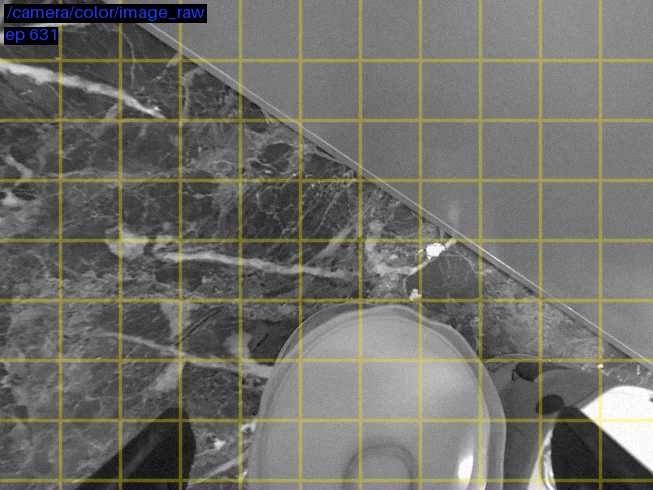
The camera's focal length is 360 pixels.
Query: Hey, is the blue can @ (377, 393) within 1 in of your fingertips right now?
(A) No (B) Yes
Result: B
